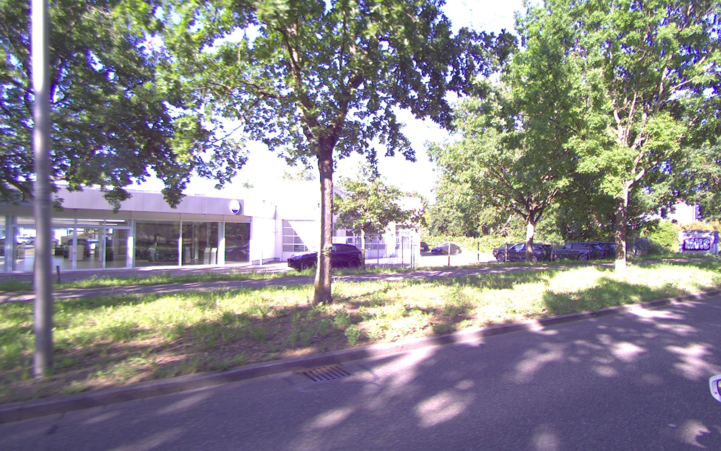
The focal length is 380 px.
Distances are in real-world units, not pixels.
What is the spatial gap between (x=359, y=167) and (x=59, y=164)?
11214 millimetres

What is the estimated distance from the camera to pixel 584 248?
116ft

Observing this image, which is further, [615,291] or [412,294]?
[615,291]

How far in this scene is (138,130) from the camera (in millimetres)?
11510

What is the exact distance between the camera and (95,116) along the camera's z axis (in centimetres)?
997

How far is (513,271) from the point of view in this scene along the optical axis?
44.7 feet

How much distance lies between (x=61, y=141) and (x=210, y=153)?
4024 millimetres

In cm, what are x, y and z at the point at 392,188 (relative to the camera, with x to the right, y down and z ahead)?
(151, -171, 1798)

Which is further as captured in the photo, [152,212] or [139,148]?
[152,212]

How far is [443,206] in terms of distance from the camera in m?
21.3

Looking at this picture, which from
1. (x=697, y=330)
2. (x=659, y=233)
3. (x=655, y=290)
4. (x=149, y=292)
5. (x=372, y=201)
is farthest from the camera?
(x=659, y=233)

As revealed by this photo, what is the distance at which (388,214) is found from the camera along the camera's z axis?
17.2 metres

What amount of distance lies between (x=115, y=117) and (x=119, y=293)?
4665 mm

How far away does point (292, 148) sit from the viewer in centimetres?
943

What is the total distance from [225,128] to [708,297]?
1251 centimetres

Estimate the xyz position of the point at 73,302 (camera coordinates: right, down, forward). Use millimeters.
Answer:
(-5688, 1458, 7489)

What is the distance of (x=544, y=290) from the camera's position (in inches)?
364

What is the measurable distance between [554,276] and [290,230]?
1058 inches

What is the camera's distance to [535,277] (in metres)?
11.9

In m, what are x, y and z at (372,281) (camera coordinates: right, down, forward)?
(0.33, 1.52, 10.71)

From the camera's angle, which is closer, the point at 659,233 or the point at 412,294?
the point at 412,294

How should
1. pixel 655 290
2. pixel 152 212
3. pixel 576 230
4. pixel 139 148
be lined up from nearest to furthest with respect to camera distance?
pixel 655 290
pixel 139 148
pixel 152 212
pixel 576 230

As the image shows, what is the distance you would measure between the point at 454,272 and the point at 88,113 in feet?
38.5
